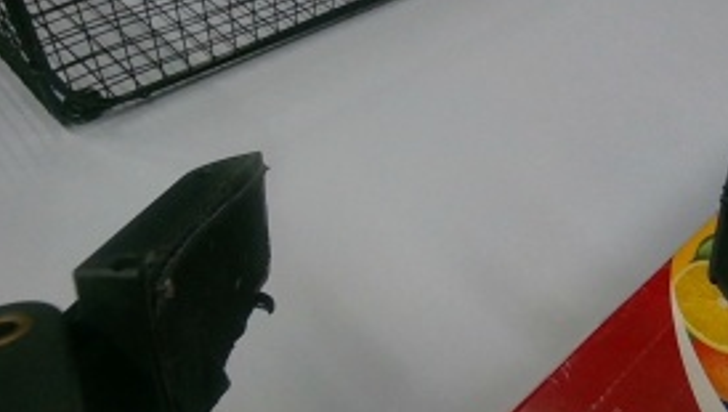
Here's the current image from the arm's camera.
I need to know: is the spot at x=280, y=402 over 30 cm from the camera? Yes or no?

no

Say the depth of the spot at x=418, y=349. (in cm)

20.5 cm

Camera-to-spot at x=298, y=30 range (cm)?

31.9 cm

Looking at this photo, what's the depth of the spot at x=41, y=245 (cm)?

22.8 cm

